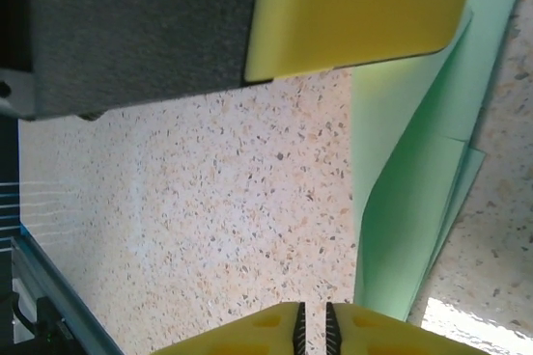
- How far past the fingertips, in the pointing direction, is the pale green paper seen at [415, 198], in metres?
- 0.041 m
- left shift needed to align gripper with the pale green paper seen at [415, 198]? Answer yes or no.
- No
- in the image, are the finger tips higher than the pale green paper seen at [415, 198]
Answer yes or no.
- No
